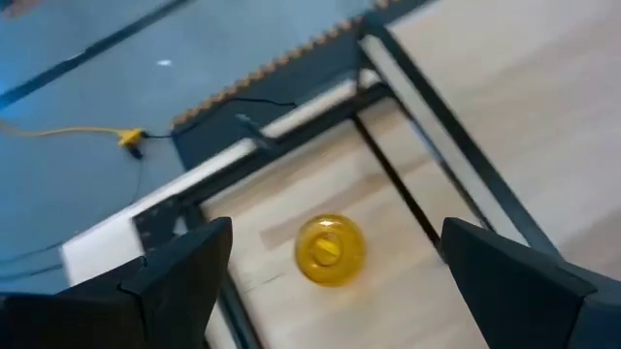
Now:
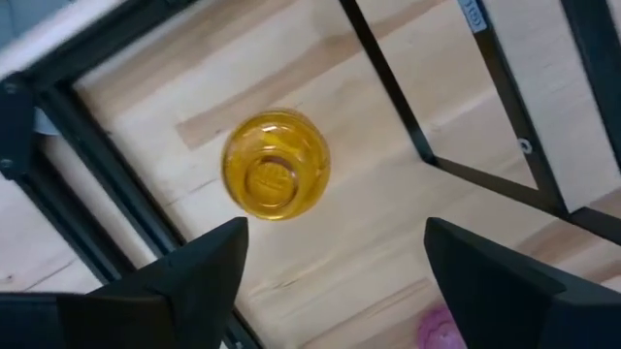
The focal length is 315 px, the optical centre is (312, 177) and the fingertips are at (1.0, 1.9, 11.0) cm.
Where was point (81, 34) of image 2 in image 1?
[213, 174]
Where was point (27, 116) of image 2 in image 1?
[172, 221]
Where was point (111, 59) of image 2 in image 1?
[225, 190]
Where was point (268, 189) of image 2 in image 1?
[323, 253]
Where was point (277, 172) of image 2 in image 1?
[329, 241]
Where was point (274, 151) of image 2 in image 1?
[328, 230]
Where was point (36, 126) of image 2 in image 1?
[175, 229]
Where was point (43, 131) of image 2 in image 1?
[178, 232]
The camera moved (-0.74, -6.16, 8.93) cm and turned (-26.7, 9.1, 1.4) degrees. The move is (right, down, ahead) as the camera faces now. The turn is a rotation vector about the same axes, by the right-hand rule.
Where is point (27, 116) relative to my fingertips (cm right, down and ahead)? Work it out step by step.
In image 1: (172, 221)
Lens distortion: small
With the camera's turn undone = (172, 221) rotated by (26.7, -9.1, -1.4) degrees = (97, 72)
Disparity in x = 97 - 27 = 70 px
Pixels from centre = 97 - 312 = -215 px
Depth = (focal length · move right - pixels from centre · move ahead) / disparity = (315 · (-0.74) - (-215) · 8.93) / 70 = (-233.1 - (-1919.95)) / 70 = 1686.85 / 70 = 24.1 cm
Right of the camera ≈ -22.1 cm
Down from the camera ≈ -4.7 cm
Offset = (right, down, depth) - fingertips = (-22.1, -4.7, 24.1) - (1.0, 1.9, 11.0) = (-23.1, -6.6, 13.1) cm
If I closed now, would that point be between the fingertips? no
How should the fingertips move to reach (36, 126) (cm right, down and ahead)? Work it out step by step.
In image 1: (175, 229)
Lens distortion: small
With the camera's turn undone = (175, 229) rotated by (26.7, -9.1, -1.4) degrees = (104, 81)
Disparity in x = 104 - 36 = 68 px
Pixels from centre = 104 - 312 = -208 px
Depth = (focal length · move right - pixels from centre · move ahead) / disparity = (315 · (-0.74) - (-208) · 8.93) / 68 = (-233.1 - (-1857.44)) / 68 = 1624.34 / 68 = 23.9 cm
Right of the camera ≈ -21.2 cm
Down from the camera ≈ -3.9 cm
Offset = (right, down, depth) - fingertips = (-21.2, -3.9, 23.9) - (1.0, 1.9, 11.0) = (-22.2, -5.8, 12.9) cm
If I closed now, would that point be between the fingertips? no
